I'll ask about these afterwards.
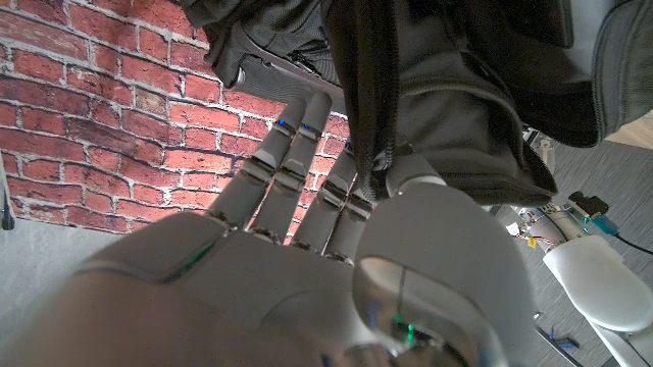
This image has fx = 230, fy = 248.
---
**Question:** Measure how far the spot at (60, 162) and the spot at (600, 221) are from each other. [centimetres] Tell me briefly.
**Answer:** ~129.6 centimetres

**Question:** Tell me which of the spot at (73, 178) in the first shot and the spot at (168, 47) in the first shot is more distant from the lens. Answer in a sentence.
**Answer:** I think the spot at (73, 178) in the first shot.

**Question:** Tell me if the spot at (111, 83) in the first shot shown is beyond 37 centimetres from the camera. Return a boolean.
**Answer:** true

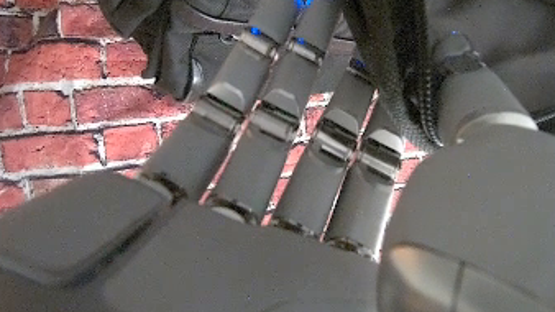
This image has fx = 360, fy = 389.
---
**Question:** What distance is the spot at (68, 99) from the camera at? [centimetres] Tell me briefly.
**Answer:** Roughly 69.9 centimetres.

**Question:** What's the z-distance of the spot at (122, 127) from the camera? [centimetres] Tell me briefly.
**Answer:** 71.9 centimetres.

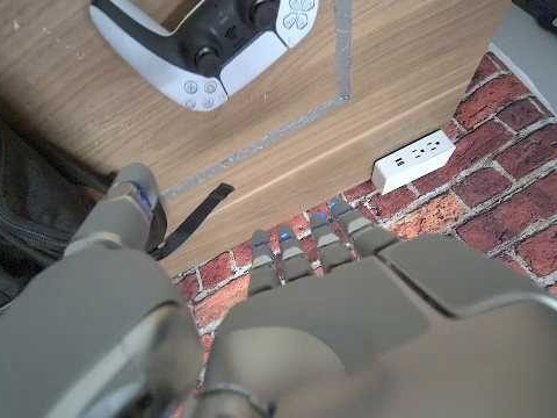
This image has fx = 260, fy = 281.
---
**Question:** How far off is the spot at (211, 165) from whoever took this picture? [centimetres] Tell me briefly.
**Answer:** Looks like 36.7 centimetres.

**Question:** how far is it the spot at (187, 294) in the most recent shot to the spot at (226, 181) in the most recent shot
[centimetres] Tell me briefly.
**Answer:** Straight line: 34.0 centimetres.

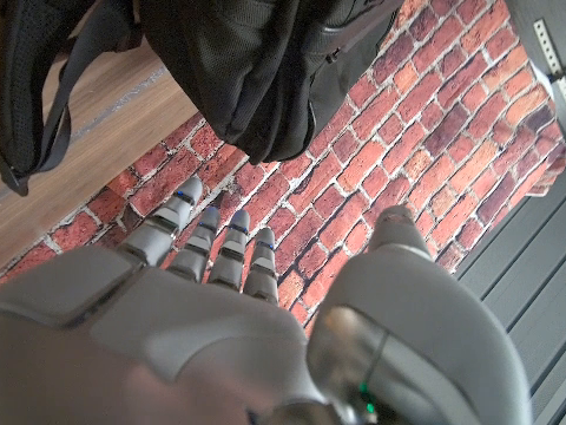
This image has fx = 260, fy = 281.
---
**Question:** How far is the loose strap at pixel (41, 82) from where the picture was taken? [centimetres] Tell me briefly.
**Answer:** Roughly 20.0 centimetres from the viewpoint.

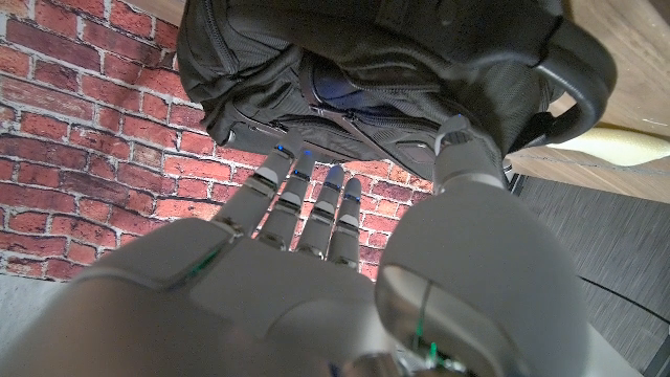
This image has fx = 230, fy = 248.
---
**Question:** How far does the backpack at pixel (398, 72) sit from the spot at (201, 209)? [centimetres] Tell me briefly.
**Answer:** approx 85.2 centimetres

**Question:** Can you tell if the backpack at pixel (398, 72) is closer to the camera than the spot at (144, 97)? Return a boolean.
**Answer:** true

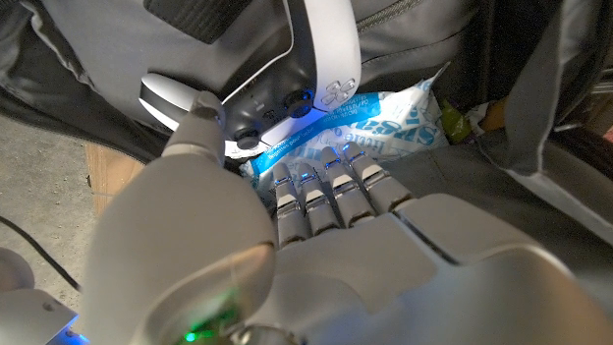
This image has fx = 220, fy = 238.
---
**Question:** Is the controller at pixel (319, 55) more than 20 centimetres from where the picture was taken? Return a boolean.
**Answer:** false

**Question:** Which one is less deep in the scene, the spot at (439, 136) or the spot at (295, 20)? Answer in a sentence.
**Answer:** The spot at (295, 20) is closer.

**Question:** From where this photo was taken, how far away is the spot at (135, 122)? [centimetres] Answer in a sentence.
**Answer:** The camera is 19.6 centimetres from the spot at (135, 122).

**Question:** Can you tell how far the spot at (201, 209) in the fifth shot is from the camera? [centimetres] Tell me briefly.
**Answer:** Looks like 80.2 centimetres.

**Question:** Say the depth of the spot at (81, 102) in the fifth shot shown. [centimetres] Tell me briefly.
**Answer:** 69.2 centimetres or so.

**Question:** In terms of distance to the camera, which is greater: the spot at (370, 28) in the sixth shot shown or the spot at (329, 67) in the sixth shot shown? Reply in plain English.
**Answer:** The spot at (370, 28) in the sixth shot shown, I'd say.

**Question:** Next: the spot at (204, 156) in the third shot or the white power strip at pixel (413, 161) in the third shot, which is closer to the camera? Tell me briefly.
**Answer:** The spot at (204, 156) in the third shot.

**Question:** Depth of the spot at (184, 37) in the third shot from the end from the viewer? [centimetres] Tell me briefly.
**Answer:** Approximately 20.4 centimetres.

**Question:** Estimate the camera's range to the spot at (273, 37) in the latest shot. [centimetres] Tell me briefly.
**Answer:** Around 15.4 centimetres.

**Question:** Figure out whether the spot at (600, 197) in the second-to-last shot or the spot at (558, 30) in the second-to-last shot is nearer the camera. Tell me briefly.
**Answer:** Looks like the spot at (558, 30) in the second-to-last shot.

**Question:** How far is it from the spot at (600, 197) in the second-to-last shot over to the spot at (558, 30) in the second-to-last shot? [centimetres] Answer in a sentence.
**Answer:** My estimate is 217.4 centimetres.

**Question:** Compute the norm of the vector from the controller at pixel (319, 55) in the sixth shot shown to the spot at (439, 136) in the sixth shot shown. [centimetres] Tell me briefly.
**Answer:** Looks like 14.9 centimetres.

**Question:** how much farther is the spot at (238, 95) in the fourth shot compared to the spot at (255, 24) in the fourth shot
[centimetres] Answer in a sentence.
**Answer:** The spot at (238, 95) in the fourth shot is 3.9 centimetres farther back.

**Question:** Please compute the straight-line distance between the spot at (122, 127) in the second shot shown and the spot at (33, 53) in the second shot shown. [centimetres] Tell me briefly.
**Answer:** approx 18.3 centimetres

